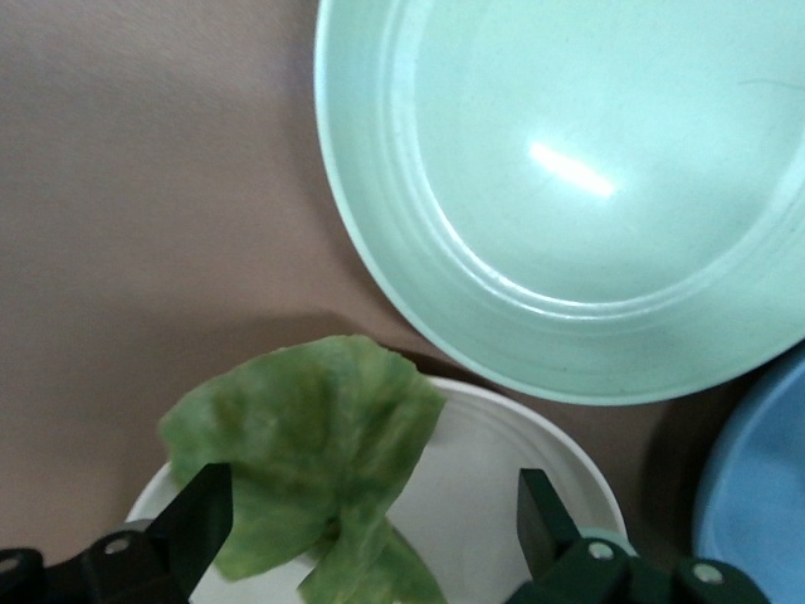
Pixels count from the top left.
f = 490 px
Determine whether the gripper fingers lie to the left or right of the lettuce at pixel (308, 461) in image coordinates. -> Right.
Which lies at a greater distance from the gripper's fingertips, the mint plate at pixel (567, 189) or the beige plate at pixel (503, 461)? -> The mint plate.
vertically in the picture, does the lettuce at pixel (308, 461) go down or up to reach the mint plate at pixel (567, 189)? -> Up.
